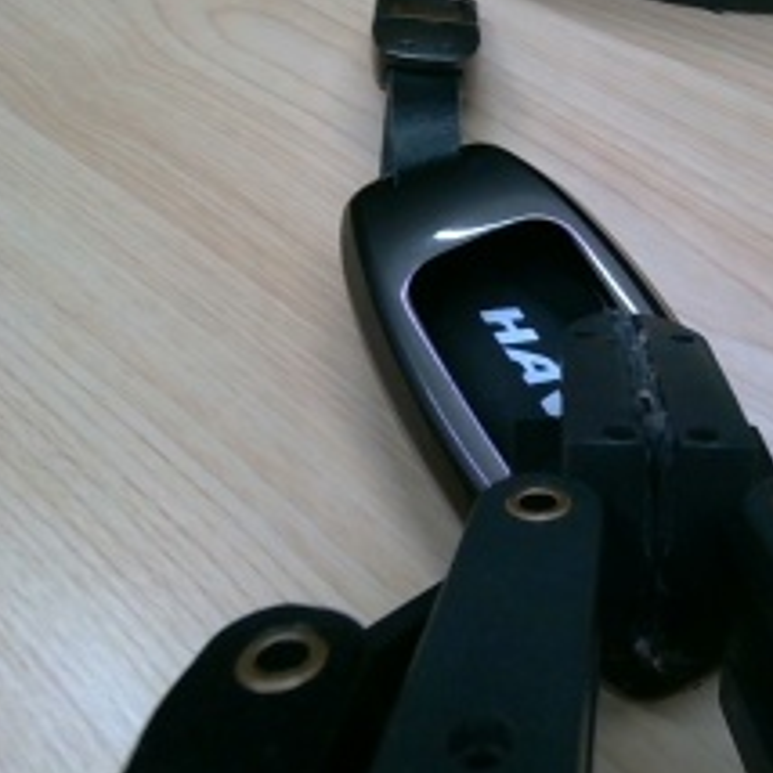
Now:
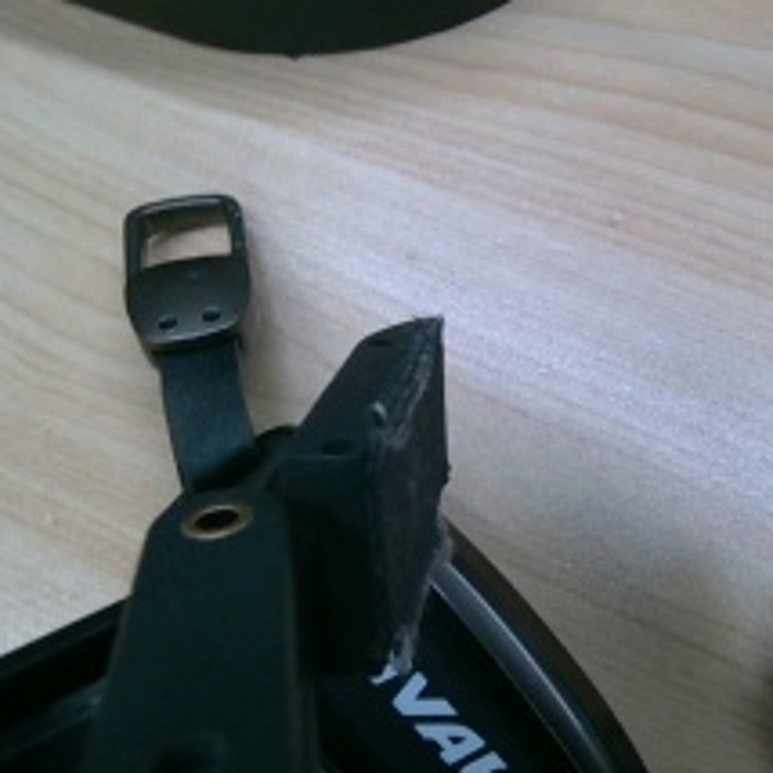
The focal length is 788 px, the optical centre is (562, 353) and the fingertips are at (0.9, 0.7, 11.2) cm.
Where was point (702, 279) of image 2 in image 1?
out of view
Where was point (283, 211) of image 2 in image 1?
[716, 150]
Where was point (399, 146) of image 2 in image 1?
out of view
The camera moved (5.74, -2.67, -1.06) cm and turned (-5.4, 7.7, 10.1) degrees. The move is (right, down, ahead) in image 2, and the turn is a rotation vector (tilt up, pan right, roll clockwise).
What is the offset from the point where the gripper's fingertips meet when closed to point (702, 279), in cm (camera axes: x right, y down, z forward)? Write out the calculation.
Match in image 1: out of view, so can't triangulate
Depth ≈ 15.3 cm
Right of the camera = (x - centre x) · depth / focal length = (702 - 562) · 15.3 / 788 = 2.7 cm
Down from the camera = (y - centre y) · depth / focal length = (279 - 353) · 15.3 / 788 = -1.4 cm
Offset = (right, down, depth) - fingertips = (2.7, -1.4, 15.3) - (0.9, 0.7, 11.2) = (1.8, -2.1, 4.1) cm
Between the fingers? no
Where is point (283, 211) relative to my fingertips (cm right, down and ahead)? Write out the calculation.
Match in image 1: (716, 150)
Lens distortion: small
With the camera's turn undone = (716, 150) rotated by (5.4, -7.7, -10.1) degrees = (567, 57)
Shift in x = 567 - 283 = 284 px
Pixels from centre = 567 - 562 = 5 px
Depth = (focal length · move right - pixels from centre · move ahead) / shift = (788 · 5.74 - 5 · (-1.06)) / 284 = (4523.12 - (-5.3)) / 284 = 4528.42 / 284 = 15.9 cm
Right of the camera = (x - centre x) · depth / focal length = (283 - 562) · 15.9 / 788 = -5.6 cm
Down from the camera = (y - centre y) · depth / focal length = (211 - 353) · 15.9 / 788 = -2.9 cm
Offset = (right, down, depth) - fingertips = (-5.6, -2.9, 15.9) - (0.9, 0.7, 11.2) = (-6.5, -3.6, 4.7) cm
Between the fingers? no
